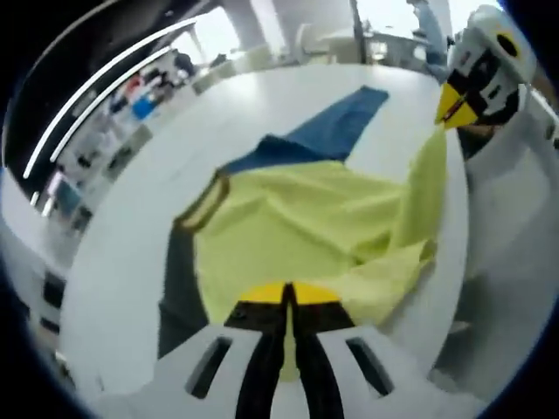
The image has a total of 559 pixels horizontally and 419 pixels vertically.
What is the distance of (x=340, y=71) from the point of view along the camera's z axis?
0.520m

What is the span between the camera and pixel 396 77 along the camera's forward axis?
0.415 meters

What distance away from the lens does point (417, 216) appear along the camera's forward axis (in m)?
0.161

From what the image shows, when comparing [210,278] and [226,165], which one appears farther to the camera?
[226,165]

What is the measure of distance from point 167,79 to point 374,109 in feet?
13.975

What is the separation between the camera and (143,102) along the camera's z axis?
58.77 inches

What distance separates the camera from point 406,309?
0.454 feet

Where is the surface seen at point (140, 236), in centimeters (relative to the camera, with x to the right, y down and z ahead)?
(-32.4, 7.1, 31.3)

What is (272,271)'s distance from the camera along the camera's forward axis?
0.201 metres

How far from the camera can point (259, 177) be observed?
28.7cm

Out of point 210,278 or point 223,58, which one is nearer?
point 210,278

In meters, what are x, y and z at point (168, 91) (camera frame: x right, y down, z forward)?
(-1.517, -1.456, 1.687)

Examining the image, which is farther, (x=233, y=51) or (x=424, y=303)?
(x=233, y=51)

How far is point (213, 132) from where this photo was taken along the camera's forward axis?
1.541ft

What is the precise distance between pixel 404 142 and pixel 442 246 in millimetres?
187

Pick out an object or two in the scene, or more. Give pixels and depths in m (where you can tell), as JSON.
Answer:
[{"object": "brownish neck band", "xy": [206, 204]}, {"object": "dark grey template strip", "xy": [179, 279], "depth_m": 0.225}, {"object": "yellow garment", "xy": [306, 219], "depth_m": 0.228}, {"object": "white table", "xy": [122, 263]}]

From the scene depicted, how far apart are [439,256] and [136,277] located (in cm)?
48.5

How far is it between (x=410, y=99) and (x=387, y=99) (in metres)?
0.071
